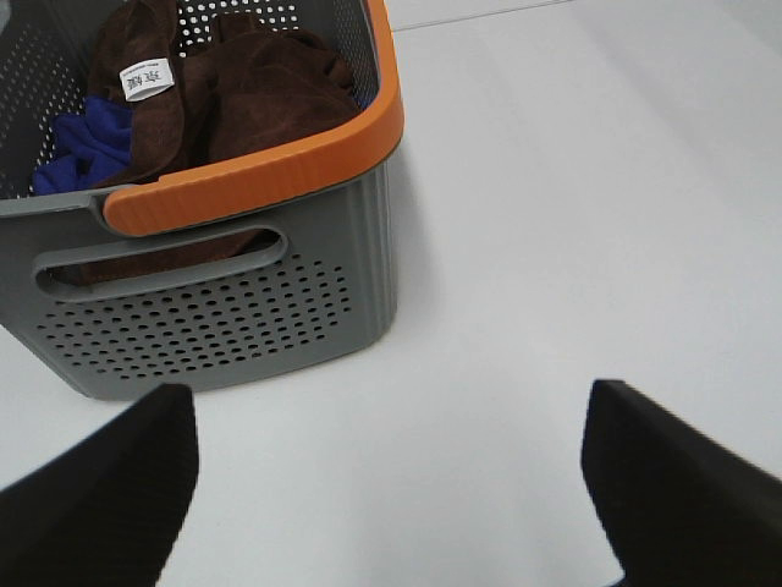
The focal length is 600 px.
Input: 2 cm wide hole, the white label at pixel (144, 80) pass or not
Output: nope
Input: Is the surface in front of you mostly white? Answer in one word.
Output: Yes
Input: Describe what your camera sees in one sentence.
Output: A grey perforated basket with an orange handle, holding brown and blue cloths, stands on a plain white surface, with two dark gripper fingers at the bottom of the view.
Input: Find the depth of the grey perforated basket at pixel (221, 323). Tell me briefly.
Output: About 34.7 cm from the camera.
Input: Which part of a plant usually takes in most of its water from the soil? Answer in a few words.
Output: The roots
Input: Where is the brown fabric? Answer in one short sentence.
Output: The brown fabric is in the grey basket.
